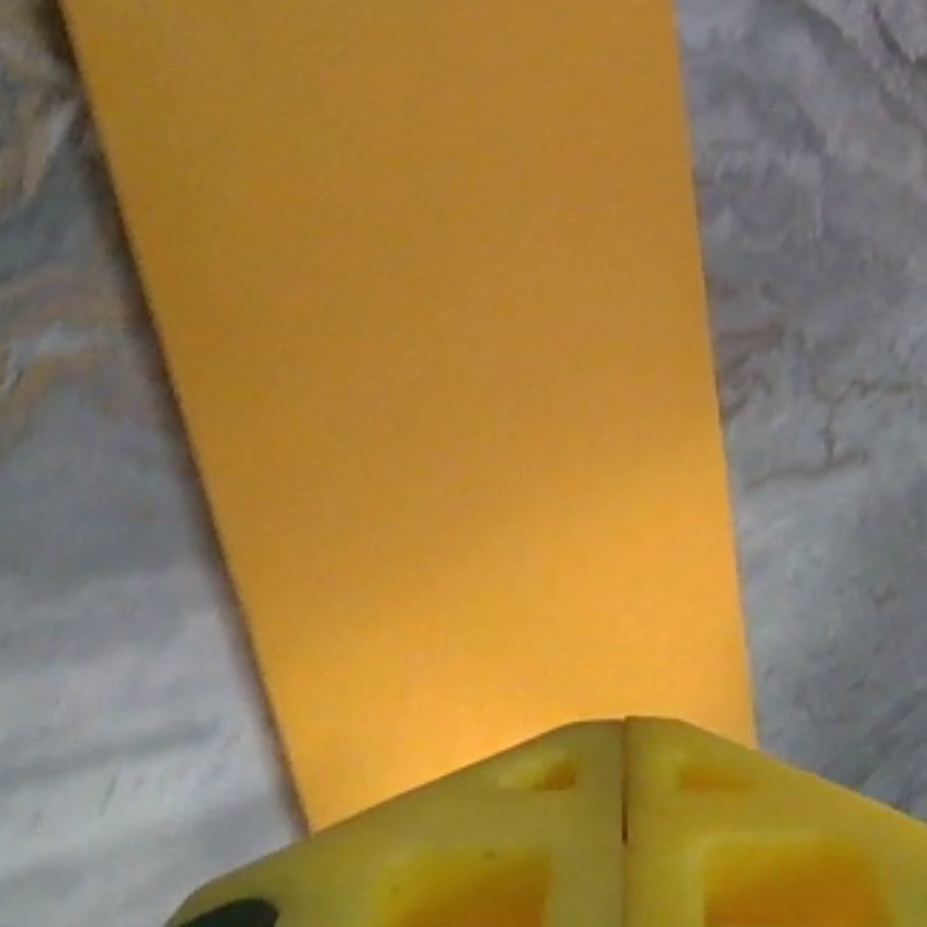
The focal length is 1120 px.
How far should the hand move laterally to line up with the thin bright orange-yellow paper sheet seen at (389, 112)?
Left: 29 millimetres.
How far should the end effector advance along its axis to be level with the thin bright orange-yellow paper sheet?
Roughly 73 millimetres.
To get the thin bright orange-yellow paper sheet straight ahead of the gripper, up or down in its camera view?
Up.
